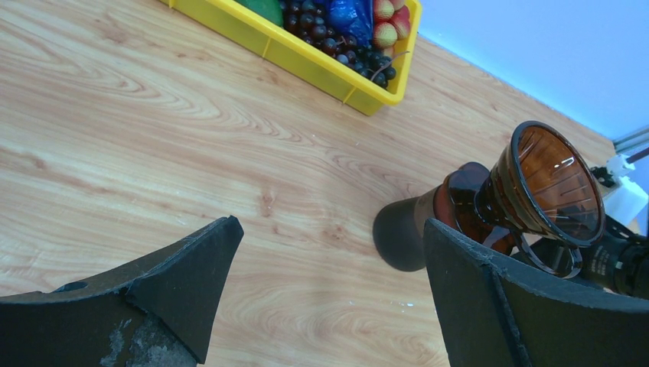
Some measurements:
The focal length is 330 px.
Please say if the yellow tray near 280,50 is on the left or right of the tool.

left

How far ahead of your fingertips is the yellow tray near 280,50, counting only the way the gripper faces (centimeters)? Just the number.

32.1

